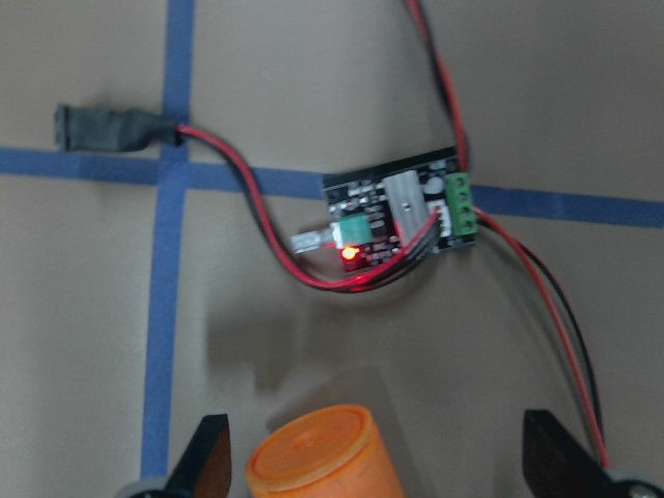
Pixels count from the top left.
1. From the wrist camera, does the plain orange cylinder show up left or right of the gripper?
Left.
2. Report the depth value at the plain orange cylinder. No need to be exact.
0.15 m.
